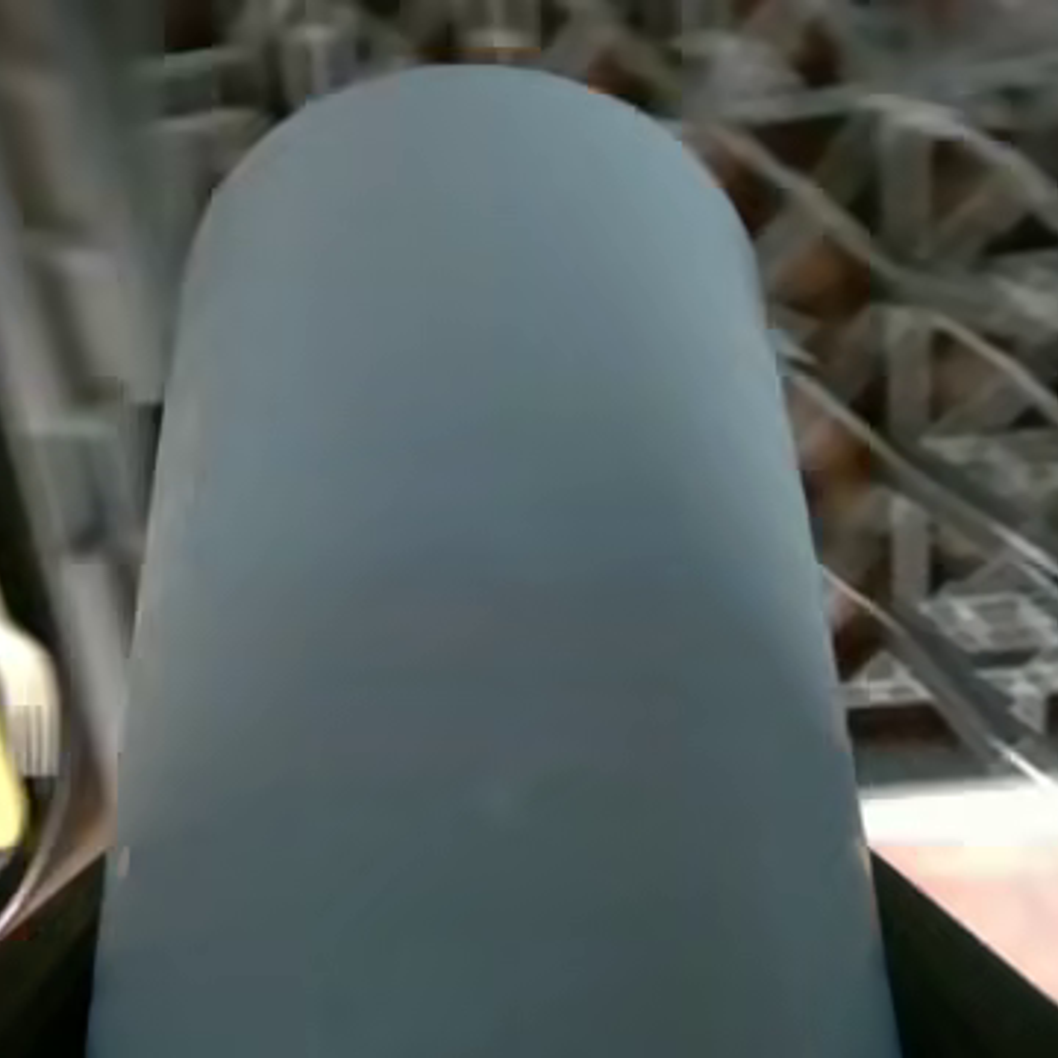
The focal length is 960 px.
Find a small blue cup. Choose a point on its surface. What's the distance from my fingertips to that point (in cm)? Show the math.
Where the fingertips would meet: at (483, 875), depth: about 9.5 cm
Small blue cup: at (480, 530), depth: about 6.8 cm
Forward = object depth - fingertip depth = 6.8 - 9.5 = -2.7 cm
Right of the fingertips: about 0.0 cm
Down from the fingertips: about -3.4 cm
Distance = sqrt(forward^2 + right^2 + down^2) = sqrt((-2.7)^2 + 0.0^2 + (-3.4)^2) = 4.3 cm
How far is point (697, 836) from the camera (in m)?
0.062
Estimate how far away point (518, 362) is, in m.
0.074
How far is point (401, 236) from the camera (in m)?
0.079
